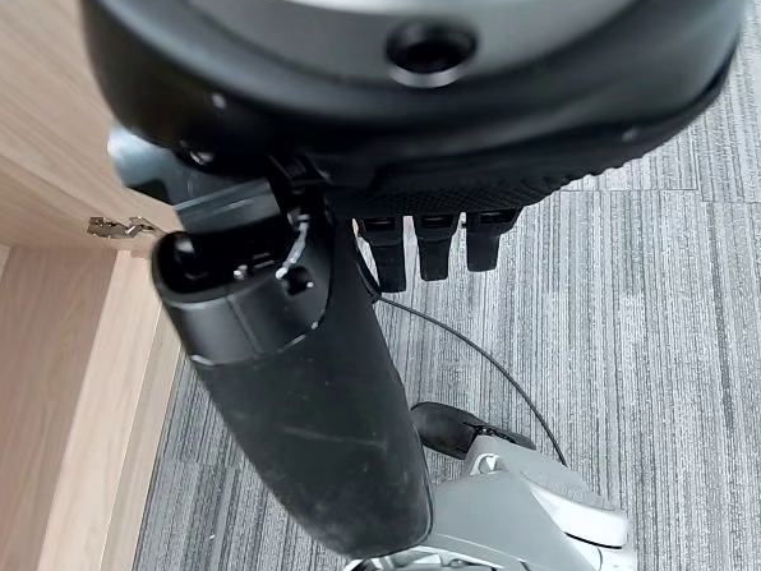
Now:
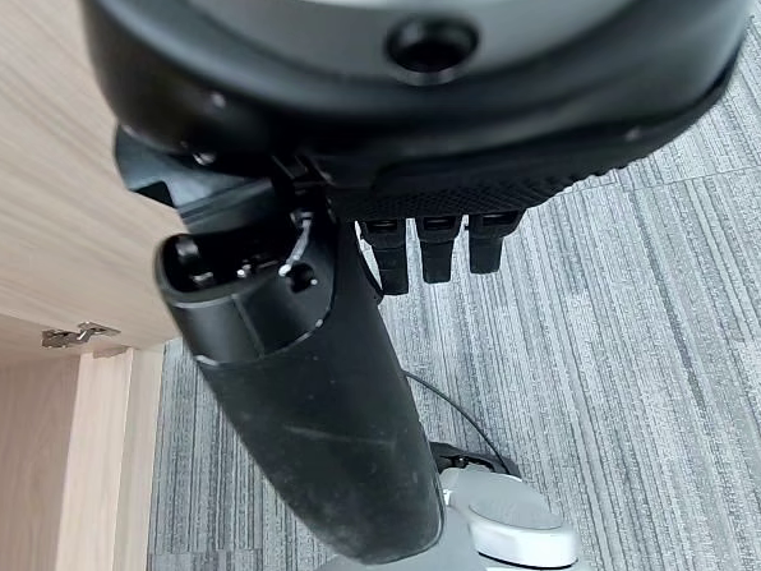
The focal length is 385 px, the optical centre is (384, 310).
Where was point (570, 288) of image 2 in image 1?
[626, 286]
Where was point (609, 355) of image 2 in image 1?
[651, 361]
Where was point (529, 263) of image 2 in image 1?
[589, 253]
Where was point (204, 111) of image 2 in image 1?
on the gripper
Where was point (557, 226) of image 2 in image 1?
[627, 222]
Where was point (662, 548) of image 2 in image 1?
[661, 550]
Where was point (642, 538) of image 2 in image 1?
[643, 537]
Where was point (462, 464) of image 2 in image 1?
[486, 434]
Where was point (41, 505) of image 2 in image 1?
[58, 390]
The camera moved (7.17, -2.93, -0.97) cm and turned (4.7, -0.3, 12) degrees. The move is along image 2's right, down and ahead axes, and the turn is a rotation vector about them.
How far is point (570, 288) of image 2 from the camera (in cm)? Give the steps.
Match in image 1: (626, 286)
Lens distortion: small
With the camera's turn undone = (626, 286) rotated by (-4.7, 0.3, -12) degrees = (620, 268)
Shift in x = 620 - 570 = 50 px
Pixels from centre = 620 - 384 = 236 px
Depth = (focal length * move right - pixels from centre * move ahead) / shift = (385 * 7.17 - 236 * (-0.97)) / 50 = (2760.45 - (-228.92)) / 50 = 2989.37 / 50 = 59.8 cm
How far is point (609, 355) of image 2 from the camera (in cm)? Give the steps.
Match in image 1: (651, 361)
Lens distortion: small
With the camera's turn undone = (651, 361) rotated by (-4.7, 0.3, -12) degrees = (664, 336)
Shift in x = 664 - 609 = 55 px
Pixels from centre = 664 - 384 = 280 px
Depth = (focal length * move right - pixels from centre * move ahead) / shift = (385 * 7.17 - 280 * (-0.97)) / 55 = (2760.45 - (-271.6)) / 55 = 3032.05 / 55 = 55.1 cm
